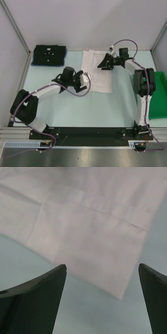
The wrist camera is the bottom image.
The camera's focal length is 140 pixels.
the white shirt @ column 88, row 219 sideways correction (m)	left 0.025
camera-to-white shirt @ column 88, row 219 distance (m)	0.255
